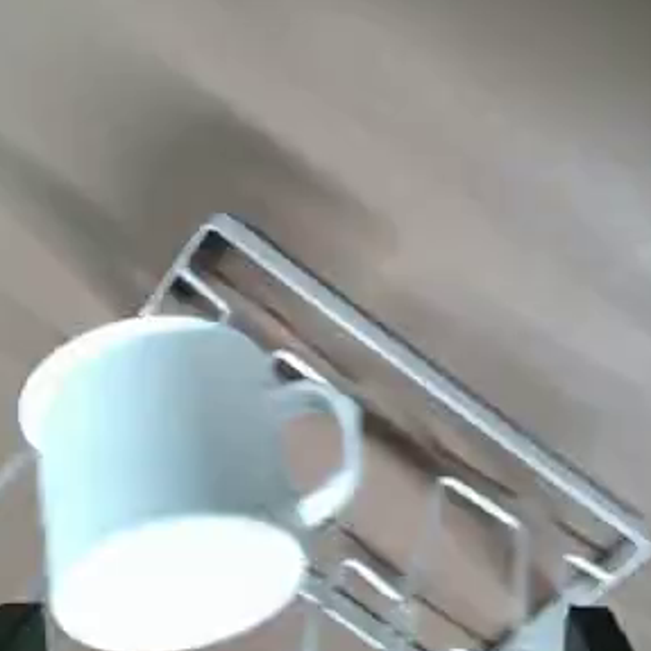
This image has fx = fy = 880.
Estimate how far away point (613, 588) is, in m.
0.40
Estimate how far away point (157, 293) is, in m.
0.37
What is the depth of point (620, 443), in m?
0.36
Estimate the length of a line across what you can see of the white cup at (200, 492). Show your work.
Real size ≈ 9.0 cm
Edge pixels: (173, 317), (223, 640)
Size in pixels = √((223 − 173)² + (640 − 317)²) = 327 px
